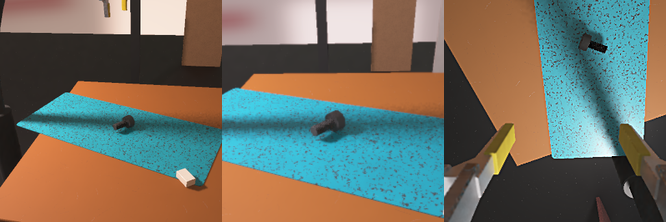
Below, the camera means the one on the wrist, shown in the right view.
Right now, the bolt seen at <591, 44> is 312 mm from the gripper tips.
